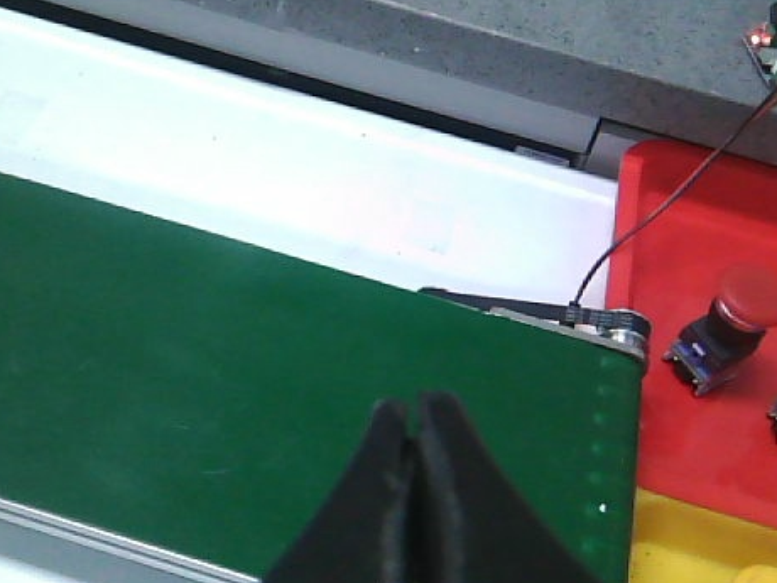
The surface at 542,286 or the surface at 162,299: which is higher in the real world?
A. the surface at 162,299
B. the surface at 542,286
A
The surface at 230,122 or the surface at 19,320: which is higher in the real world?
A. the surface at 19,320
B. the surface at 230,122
A
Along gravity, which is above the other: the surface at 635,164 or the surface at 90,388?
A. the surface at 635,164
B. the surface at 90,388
B
